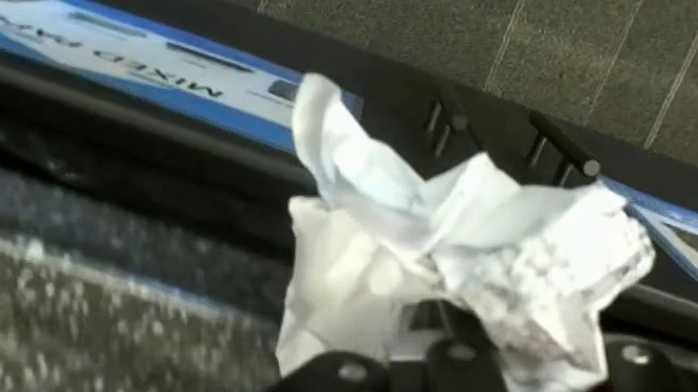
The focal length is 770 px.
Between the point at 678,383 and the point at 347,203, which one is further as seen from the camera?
the point at 347,203

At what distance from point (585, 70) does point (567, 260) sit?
0.921 meters

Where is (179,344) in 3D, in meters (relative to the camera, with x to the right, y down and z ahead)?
(-0.039, 0.034, 0.174)

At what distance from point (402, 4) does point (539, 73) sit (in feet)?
0.652

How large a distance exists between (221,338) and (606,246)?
0.086 m

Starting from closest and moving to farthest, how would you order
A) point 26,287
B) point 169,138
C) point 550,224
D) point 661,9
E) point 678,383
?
point 678,383, point 550,224, point 26,287, point 169,138, point 661,9

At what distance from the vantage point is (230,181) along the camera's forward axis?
352mm

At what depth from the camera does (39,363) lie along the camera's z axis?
177mm

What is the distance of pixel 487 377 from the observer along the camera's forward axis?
120 mm

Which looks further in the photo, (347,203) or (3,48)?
(3,48)

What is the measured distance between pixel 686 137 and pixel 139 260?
3.217ft

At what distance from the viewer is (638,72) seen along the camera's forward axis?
100.0 cm

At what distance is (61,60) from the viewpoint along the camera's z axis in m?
0.377

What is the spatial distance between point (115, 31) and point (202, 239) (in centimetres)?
31.8

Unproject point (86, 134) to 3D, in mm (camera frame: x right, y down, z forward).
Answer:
(-119, -28, 349)

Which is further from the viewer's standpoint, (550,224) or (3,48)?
(3,48)

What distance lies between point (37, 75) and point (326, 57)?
0.376 m

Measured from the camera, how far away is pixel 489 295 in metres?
0.139

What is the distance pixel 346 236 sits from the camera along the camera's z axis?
15.6 cm

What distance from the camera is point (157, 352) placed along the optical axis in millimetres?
175

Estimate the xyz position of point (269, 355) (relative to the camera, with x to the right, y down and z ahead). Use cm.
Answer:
(-1.8, 3.6, 17.4)

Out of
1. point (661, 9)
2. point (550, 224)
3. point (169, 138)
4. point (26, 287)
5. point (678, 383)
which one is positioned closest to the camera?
point (678, 383)

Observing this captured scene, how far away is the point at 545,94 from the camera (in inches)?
39.85
